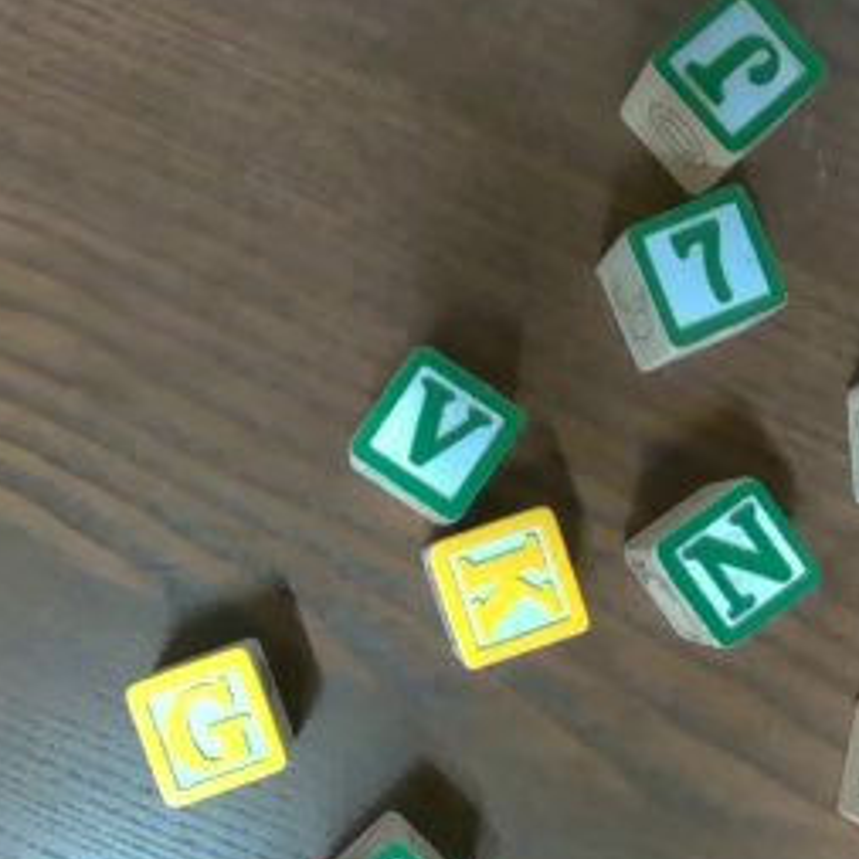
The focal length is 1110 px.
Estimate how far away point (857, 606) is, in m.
0.283
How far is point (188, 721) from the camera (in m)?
0.252
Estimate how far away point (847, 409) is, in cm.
28.1
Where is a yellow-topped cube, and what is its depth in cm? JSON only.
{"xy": [500, 565], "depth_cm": 25.2}
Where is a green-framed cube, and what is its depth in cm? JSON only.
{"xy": [439, 429], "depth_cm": 25.0}
